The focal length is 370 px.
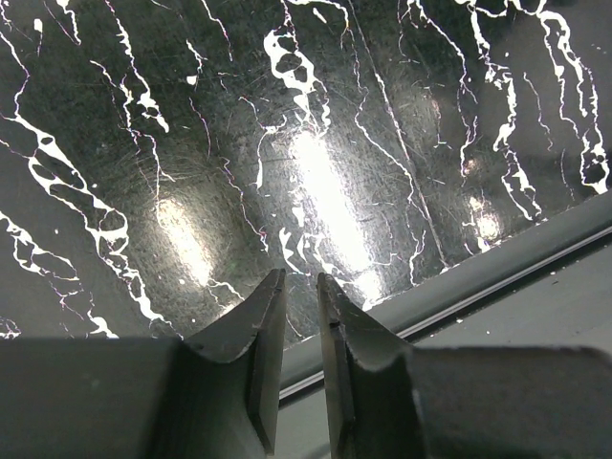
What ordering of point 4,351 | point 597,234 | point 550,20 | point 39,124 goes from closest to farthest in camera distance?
1. point 4,351
2. point 39,124
3. point 550,20
4. point 597,234

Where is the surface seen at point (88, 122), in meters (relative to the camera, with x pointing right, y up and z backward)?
(-0.136, 0.069, -0.230)

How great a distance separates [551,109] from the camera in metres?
0.270

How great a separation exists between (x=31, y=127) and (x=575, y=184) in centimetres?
38.2

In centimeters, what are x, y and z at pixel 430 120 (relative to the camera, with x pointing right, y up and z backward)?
(8.6, 7.8, -26.0)

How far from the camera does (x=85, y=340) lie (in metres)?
0.035

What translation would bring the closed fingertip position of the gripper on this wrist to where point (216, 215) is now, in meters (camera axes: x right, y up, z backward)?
(-0.060, 0.031, -0.103)

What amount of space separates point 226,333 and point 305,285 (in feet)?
0.619

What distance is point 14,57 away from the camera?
0.715ft

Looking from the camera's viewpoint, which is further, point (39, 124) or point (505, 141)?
point (505, 141)

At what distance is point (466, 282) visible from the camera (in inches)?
11.43

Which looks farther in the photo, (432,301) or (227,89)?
(432,301)

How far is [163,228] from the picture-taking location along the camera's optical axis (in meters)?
0.249

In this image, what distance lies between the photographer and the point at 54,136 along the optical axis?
0.229 m

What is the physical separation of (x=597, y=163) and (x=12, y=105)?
406 mm

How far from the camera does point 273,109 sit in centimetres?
24.4

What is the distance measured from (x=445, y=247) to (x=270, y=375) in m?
0.218

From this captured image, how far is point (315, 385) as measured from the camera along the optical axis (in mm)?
287

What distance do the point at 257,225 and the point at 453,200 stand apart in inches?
5.67

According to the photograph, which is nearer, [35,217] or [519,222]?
[35,217]

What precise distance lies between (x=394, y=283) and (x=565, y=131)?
6.73 inches

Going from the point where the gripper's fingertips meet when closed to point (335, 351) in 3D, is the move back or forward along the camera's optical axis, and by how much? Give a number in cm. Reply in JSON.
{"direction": "back", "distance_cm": 6.0}

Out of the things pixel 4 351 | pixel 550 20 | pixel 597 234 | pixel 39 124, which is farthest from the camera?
pixel 597 234

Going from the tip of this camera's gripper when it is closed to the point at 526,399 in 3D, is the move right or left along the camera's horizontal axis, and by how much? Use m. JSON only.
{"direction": "right", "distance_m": 0.021}

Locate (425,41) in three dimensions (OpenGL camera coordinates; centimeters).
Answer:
(7.9, 12.9, -24.8)

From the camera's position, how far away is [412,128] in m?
0.259

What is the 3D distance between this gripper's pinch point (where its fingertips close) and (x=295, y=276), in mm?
120
